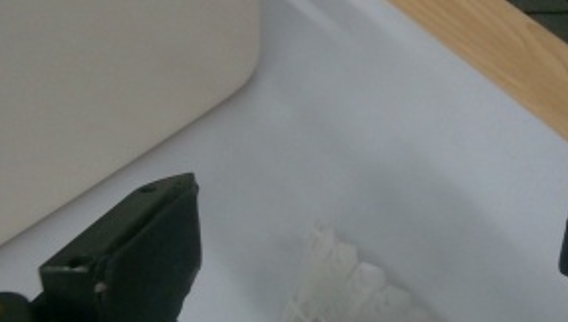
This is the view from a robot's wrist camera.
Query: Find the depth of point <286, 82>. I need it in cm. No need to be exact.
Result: 26 centimetres
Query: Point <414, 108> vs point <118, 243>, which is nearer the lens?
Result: Point <118, 243>
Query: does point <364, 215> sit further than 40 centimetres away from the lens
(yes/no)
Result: No
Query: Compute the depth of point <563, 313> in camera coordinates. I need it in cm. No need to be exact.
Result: 19 centimetres
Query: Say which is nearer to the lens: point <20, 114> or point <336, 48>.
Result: Point <20, 114>
